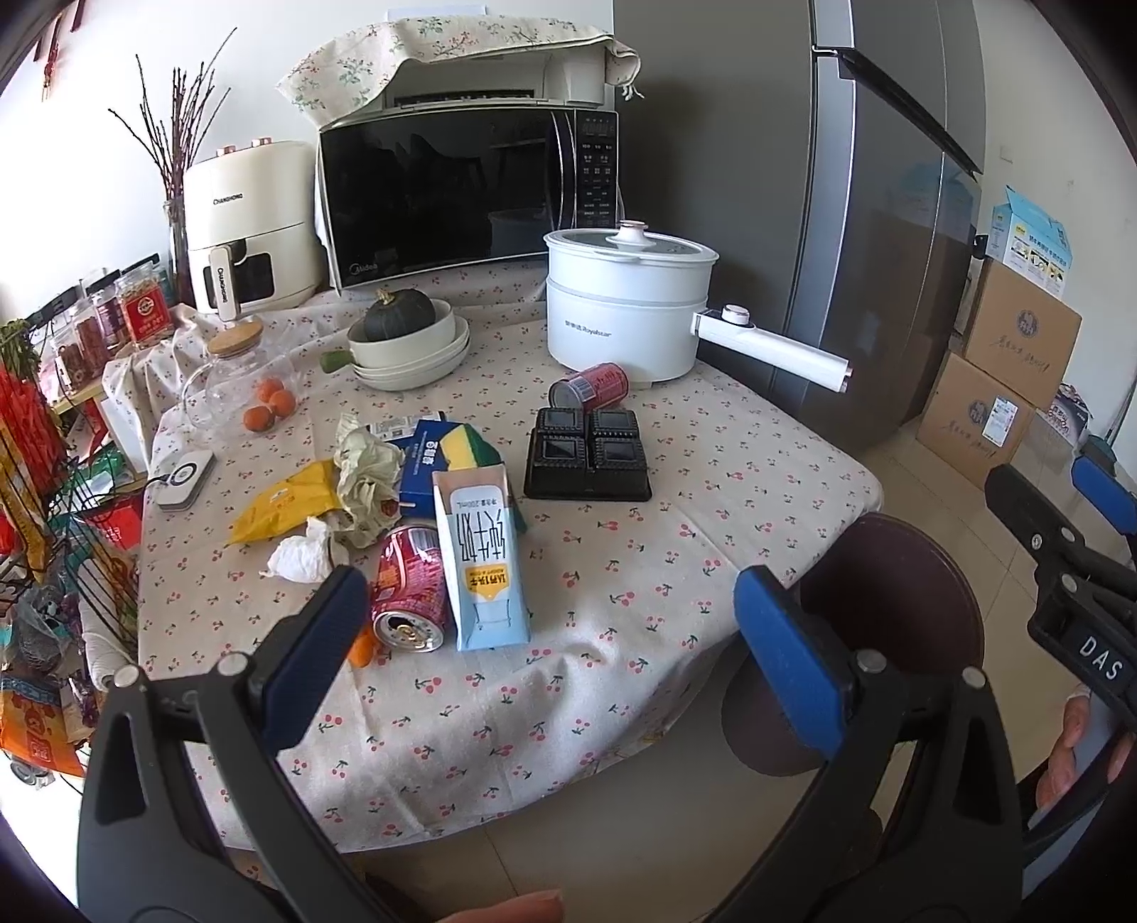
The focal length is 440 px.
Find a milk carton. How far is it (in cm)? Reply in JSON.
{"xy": [482, 561], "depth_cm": 26.8}
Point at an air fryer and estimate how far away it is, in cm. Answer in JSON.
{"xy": [246, 228], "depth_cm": 48.3}
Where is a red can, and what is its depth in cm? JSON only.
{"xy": [409, 590], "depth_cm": 28.1}
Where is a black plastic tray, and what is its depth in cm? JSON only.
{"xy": [588, 462], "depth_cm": 38.4}
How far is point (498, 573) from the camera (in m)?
0.27
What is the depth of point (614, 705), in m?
0.25
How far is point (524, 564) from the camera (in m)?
0.33
